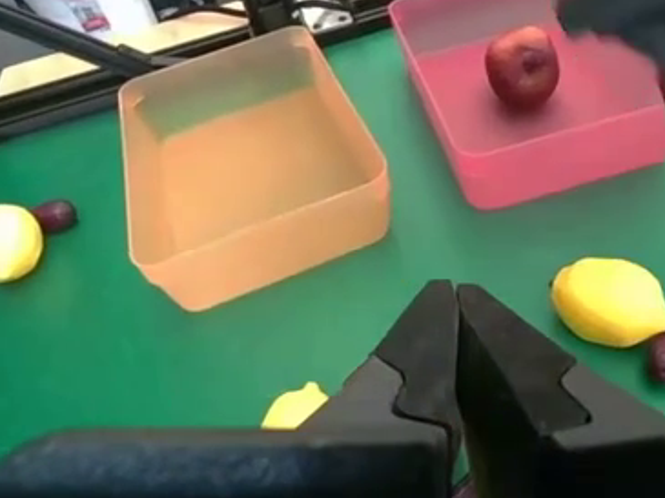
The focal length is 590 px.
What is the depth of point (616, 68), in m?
0.529
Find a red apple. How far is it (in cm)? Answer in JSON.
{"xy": [520, 53], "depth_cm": 50.9}
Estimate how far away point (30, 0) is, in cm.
217.3
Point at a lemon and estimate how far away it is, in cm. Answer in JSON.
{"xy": [2, 232], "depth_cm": 46.3}
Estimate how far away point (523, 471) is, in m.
0.066
